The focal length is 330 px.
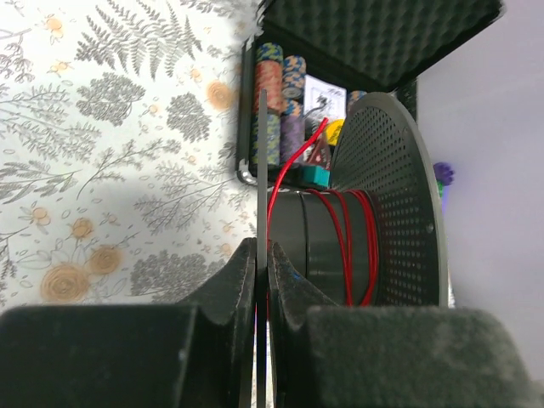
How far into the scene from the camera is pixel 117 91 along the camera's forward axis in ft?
1.200

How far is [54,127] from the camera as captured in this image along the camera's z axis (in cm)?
32.5

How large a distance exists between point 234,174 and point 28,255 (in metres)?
0.242

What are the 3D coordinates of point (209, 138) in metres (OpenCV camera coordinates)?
(-0.072, -0.087, 0.428)

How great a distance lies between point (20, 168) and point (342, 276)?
1.002 ft

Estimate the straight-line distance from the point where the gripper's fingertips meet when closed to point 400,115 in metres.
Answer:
0.088

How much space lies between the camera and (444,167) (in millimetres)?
678

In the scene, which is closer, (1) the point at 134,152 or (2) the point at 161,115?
(1) the point at 134,152

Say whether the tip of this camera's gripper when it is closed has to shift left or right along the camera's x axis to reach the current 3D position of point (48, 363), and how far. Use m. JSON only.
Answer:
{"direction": "left", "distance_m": 0.018}

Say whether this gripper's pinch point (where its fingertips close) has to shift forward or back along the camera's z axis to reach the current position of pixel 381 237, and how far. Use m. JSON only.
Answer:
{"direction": "forward", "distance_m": 0.018}

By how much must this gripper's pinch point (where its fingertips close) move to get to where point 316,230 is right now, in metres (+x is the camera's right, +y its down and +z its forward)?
(0.029, -0.005, 0.028)

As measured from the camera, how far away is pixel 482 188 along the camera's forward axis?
2.346 feet

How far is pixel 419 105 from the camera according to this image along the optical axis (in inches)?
30.74

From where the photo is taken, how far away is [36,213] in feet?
1.013

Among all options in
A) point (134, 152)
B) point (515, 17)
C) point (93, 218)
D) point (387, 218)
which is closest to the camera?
point (387, 218)

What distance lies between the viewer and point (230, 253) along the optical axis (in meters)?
0.427

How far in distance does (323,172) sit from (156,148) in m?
0.239

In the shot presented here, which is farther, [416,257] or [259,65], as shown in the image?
[259,65]

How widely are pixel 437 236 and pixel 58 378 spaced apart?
122 mm

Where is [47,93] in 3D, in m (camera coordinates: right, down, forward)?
(-0.215, -0.112, 0.325)

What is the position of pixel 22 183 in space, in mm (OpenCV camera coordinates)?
(-225, -22, 305)

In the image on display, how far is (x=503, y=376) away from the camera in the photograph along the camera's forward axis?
3.0 cm

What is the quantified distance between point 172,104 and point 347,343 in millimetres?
414

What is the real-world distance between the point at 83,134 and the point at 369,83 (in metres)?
0.462

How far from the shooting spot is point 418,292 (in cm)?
13.3

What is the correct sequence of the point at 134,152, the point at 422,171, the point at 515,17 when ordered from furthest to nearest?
the point at 515,17 > the point at 134,152 > the point at 422,171
